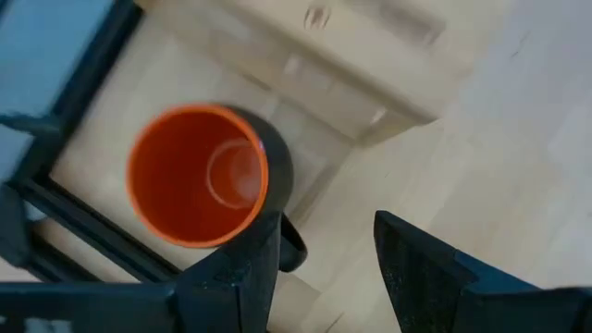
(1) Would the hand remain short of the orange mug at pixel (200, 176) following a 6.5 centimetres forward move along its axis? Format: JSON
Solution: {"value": true}
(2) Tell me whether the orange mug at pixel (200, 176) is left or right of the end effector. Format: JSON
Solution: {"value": "left"}
